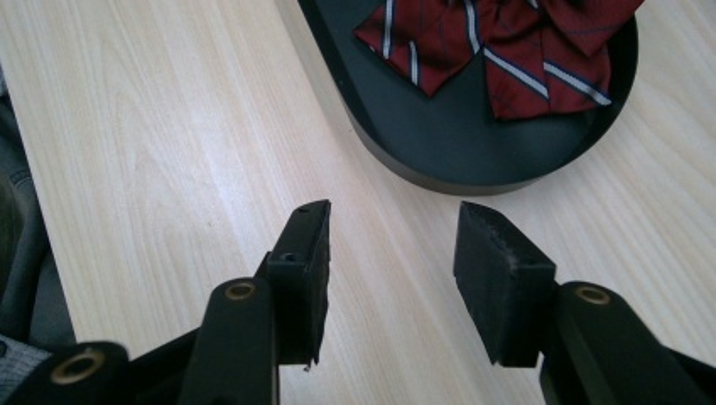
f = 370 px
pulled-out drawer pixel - Pulled-out drawer not visible.
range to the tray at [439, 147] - 21.0cm.
